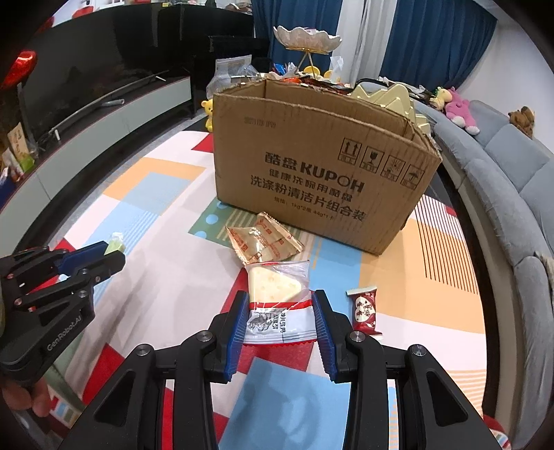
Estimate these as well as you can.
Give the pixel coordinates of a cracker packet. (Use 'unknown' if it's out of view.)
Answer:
(277, 300)
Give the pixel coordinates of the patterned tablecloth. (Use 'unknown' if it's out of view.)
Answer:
(148, 194)
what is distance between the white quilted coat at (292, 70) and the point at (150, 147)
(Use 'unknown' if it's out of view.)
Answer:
unknown
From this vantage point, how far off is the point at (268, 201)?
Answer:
254 millimetres
